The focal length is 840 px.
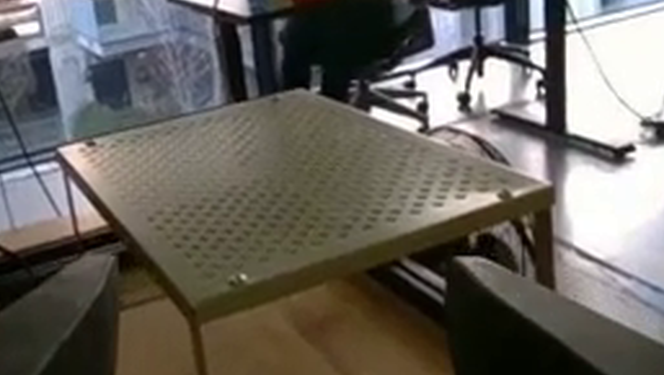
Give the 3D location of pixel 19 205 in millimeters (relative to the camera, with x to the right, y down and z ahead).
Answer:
(-1213, 71, 3134)

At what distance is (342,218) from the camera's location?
1.624 ft

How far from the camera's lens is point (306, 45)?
3143 millimetres

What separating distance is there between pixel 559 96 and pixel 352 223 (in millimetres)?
3297

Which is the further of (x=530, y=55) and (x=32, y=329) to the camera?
(x=530, y=55)

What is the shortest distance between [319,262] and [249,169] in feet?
0.52

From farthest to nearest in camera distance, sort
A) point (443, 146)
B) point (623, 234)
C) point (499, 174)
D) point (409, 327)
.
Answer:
point (623, 234) → point (409, 327) → point (443, 146) → point (499, 174)

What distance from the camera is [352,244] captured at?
0.46 meters

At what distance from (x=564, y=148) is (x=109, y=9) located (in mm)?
2018

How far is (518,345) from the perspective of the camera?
3.58 inches

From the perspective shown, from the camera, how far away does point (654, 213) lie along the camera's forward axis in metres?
2.89

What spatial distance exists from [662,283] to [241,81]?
57.32 inches

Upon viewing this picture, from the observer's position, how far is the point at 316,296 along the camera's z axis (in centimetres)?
72.5

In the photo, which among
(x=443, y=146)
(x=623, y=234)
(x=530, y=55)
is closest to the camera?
(x=443, y=146)

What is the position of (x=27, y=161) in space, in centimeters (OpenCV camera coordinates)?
(-130.8, -11.0, 346.4)

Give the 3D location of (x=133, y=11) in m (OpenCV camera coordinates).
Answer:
(-0.899, -0.794, 3.677)

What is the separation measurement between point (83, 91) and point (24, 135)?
329 mm

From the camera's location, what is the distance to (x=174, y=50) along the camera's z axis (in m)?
3.81

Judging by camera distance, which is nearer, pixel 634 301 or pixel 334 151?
pixel 334 151

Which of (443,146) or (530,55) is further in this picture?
(530,55)

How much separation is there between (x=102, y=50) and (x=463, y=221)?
134.38 inches

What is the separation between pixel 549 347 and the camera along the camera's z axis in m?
0.09

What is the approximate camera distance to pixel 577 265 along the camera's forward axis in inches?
104.87
